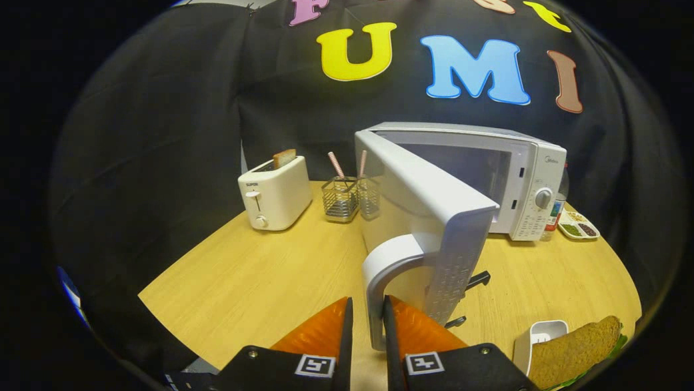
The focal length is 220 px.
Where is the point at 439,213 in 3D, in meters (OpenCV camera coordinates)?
(0.044, 0.009, 0.097)

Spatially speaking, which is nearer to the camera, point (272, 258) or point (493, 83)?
point (272, 258)

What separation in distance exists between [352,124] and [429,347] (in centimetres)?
81.4

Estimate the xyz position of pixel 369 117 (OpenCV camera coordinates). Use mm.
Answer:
(77, -328, 752)

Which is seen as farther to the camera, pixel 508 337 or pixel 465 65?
pixel 465 65

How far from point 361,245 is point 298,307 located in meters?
0.202

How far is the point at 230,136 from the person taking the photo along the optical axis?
903 mm

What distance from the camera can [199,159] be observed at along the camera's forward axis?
2.535 ft

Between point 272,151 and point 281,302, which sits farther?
point 272,151

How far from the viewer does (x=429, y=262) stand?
0.358 ft

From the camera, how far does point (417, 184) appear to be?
12.6 cm

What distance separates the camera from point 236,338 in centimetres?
23.3

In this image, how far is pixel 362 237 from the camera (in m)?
0.472

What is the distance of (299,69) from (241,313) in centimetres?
95.8

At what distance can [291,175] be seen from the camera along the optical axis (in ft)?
1.877

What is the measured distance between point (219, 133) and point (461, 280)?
1056mm

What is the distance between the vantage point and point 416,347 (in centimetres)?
7.2

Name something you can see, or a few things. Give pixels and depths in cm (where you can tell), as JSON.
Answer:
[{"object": "sandwich", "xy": [575, 355]}, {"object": "microwave door", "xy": [431, 211], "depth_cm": 10.3}, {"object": "door handle", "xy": [389, 279]}, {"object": "worktop", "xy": [255, 279], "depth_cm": 37.2}]
